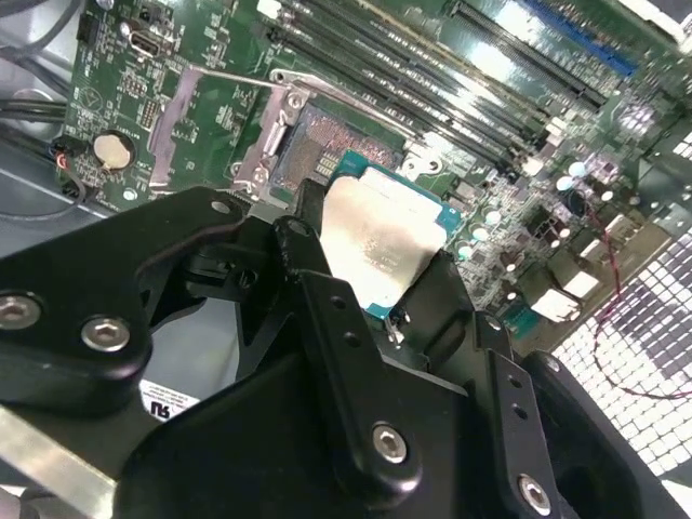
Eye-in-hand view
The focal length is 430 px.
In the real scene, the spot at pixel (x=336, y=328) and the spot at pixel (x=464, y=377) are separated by 4 cm, point to point.
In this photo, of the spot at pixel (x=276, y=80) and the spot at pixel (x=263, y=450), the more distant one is the spot at pixel (x=276, y=80).
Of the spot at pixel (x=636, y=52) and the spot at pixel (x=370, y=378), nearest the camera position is the spot at pixel (x=370, y=378).
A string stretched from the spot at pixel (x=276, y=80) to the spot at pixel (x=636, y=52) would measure 16 cm.
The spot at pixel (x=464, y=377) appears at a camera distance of 10 cm.
